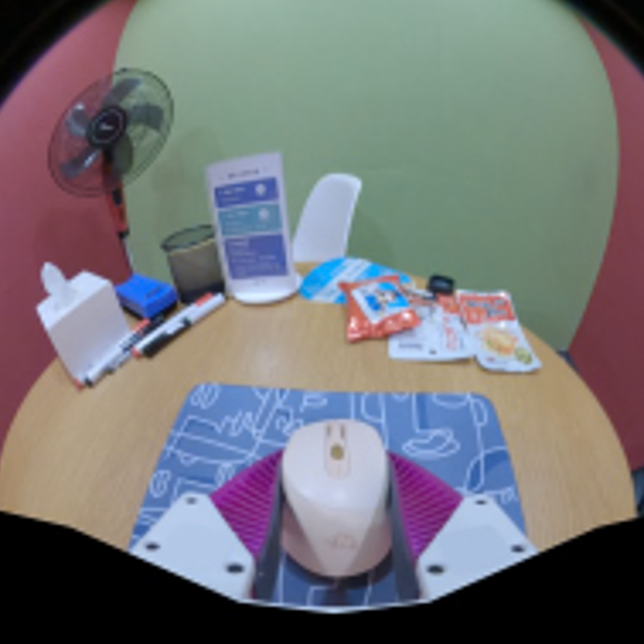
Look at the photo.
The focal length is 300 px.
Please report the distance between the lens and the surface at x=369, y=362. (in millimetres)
approx. 311 mm

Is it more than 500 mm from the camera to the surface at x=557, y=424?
nope

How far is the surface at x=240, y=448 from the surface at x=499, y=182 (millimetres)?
approx. 1213 mm

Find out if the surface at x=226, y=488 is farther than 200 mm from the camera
nope

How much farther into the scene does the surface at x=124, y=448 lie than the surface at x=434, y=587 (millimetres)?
approx. 175 mm

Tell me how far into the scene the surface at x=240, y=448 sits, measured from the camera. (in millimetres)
approx. 228 mm

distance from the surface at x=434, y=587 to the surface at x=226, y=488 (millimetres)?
approx. 89 mm

